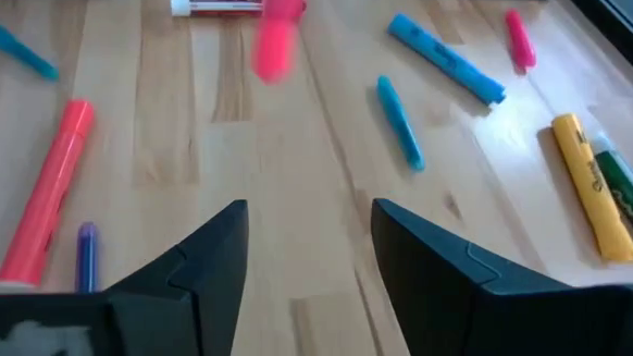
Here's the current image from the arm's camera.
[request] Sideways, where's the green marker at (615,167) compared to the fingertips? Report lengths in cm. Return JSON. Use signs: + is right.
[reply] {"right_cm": 24.5}
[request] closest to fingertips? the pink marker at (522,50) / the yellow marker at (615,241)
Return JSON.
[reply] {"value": "yellow marker"}
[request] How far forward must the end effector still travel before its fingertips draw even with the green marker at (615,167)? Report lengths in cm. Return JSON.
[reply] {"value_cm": 15.5}
